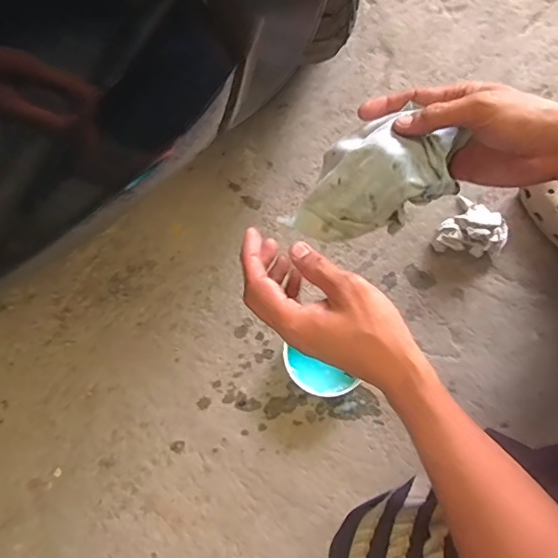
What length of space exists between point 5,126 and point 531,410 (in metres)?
0.719

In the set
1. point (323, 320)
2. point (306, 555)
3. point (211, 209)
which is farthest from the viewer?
point (211, 209)

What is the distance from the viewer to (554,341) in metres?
0.742

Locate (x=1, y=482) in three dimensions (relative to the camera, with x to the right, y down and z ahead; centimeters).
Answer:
(-39.3, 28.9, 72.5)

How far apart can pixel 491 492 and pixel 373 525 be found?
0.364 ft

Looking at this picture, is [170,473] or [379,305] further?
[170,473]

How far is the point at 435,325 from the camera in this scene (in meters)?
0.750

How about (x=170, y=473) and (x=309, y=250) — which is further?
(x=170, y=473)

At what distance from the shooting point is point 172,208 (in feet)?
2.602

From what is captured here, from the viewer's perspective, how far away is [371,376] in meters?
0.372

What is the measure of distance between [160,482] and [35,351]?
265 mm

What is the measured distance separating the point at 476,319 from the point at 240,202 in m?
0.395

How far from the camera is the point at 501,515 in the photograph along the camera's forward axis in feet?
1.117

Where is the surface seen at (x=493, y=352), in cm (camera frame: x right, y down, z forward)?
(31.1, 10.6, 74.1)

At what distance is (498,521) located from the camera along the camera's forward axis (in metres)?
0.340

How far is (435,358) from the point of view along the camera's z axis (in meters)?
0.737

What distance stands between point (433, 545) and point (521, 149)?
31.1 cm

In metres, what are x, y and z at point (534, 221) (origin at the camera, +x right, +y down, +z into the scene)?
(0.384, -0.086, 0.767)

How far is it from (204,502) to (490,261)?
54.1 centimetres

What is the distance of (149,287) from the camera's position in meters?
0.771

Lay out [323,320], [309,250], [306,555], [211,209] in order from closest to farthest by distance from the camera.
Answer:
[323,320] → [309,250] → [306,555] → [211,209]

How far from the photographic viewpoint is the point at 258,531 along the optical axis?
692mm

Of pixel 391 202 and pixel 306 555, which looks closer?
pixel 391 202
